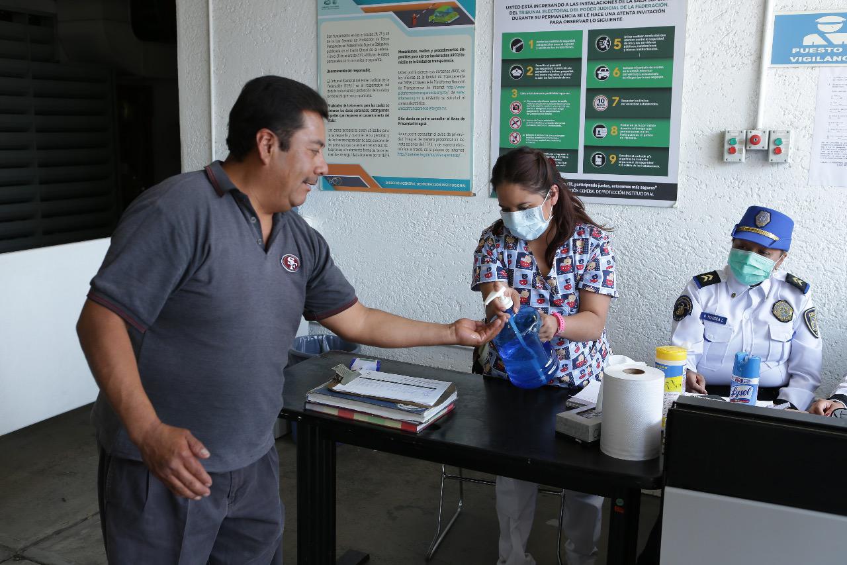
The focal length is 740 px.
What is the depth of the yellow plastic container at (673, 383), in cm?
188.7
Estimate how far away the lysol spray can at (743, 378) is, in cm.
201.2
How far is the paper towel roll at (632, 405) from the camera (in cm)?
172.7
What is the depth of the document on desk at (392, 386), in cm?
209.8
